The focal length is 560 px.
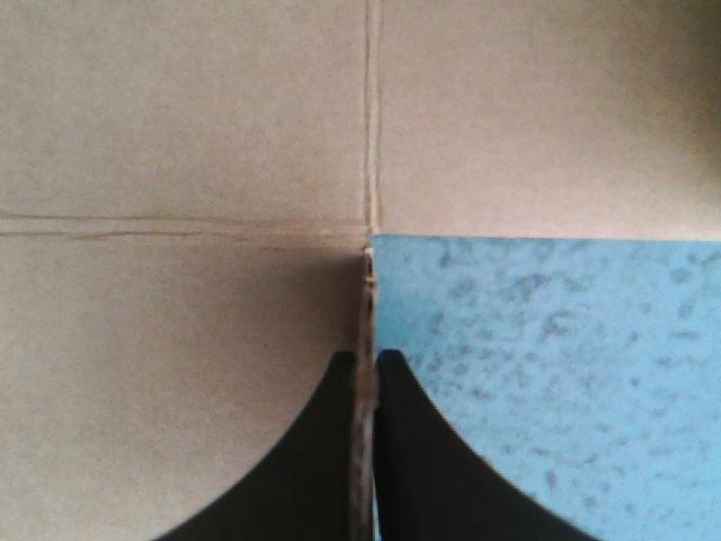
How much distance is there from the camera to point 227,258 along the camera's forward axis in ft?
0.469

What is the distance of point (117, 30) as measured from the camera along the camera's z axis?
13.4cm

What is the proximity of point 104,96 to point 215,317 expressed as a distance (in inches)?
2.38

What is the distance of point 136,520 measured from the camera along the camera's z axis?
0.151m

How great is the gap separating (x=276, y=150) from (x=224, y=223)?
23mm

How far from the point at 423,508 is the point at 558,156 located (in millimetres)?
98

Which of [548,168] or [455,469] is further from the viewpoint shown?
[548,168]

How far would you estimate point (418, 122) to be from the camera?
13.8 centimetres

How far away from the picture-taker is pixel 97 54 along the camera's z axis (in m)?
0.134

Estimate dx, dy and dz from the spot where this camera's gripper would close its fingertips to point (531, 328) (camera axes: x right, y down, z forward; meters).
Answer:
(0.042, -0.011, 0.020)

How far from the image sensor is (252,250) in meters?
0.143

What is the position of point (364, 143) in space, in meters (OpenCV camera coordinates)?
(0.001, -0.026, 0.142)

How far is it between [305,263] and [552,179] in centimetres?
6.5

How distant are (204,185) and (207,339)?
40mm

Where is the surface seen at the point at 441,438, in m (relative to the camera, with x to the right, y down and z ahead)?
(0.012, 0.029, 0.084)

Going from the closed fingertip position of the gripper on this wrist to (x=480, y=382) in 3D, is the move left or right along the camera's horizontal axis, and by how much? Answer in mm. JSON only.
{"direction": "right", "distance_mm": 30}

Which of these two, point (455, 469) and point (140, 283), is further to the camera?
point (140, 283)

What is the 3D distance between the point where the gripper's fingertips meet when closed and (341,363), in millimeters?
16

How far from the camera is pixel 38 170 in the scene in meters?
0.136

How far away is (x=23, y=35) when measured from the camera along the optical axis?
0.132m

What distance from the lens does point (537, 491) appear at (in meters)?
0.151

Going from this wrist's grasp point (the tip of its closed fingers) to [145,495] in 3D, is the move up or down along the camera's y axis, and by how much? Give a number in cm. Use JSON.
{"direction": "down", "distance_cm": 3.5}

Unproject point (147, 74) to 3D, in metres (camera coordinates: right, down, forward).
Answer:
(-0.051, -0.041, 0.136)
